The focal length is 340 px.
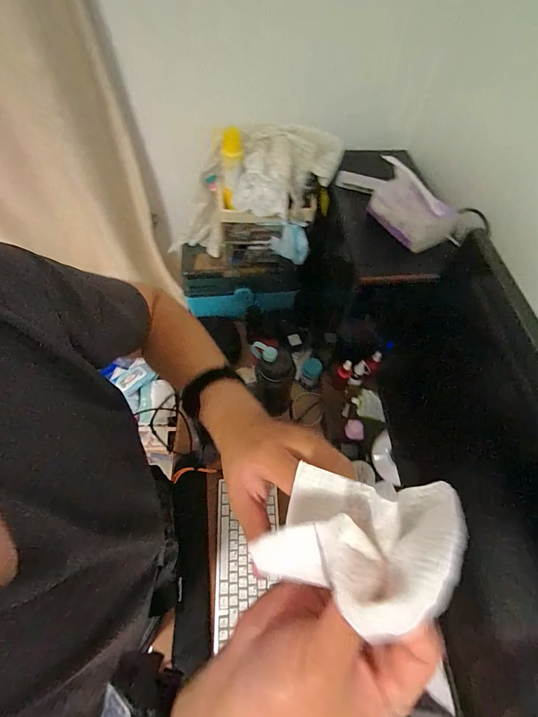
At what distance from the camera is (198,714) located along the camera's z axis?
0.20 m

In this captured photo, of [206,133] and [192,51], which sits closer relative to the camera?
[192,51]

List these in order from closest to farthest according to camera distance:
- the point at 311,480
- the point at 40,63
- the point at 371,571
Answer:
the point at 371,571 → the point at 311,480 → the point at 40,63

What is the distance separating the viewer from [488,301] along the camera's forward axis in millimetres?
658

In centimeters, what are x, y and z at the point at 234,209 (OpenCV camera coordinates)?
(-7.4, -32.2, 72.7)

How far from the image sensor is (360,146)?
776mm

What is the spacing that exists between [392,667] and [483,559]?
0.71m

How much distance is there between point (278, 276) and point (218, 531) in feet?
2.00

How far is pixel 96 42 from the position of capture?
0.63m

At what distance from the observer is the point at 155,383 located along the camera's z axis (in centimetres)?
108.6

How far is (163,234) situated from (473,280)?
32.23 inches

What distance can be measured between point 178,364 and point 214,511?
469mm

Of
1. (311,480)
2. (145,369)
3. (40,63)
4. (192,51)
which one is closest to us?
(311,480)

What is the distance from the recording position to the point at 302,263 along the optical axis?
31.88 inches

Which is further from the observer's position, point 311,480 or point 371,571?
point 311,480

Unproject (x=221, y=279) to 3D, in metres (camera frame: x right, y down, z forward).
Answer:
(-0.126, -0.210, 0.894)

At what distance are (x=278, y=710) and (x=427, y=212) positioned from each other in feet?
2.15

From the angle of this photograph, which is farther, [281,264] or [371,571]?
[281,264]

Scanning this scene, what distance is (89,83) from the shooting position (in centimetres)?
68.0

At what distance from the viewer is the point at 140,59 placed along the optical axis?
2.111 feet

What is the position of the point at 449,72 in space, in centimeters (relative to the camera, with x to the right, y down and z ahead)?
(28.4, -44.9, 53.0)

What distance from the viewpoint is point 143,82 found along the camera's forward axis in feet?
2.22

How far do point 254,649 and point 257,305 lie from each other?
31.68 inches
